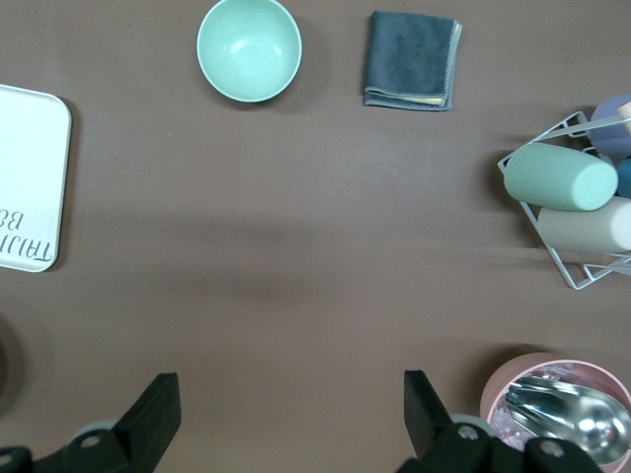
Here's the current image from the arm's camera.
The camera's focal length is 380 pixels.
| the surface at (572, 20) depth (from camera) | 52 centimetres |
| depth at the surface at (98, 238) | 58 centimetres |
| the surface at (136, 371) range from camera | 60 centimetres |
| est. distance the surface at (602, 95) to the surface at (428, 64) | 25 centimetres |
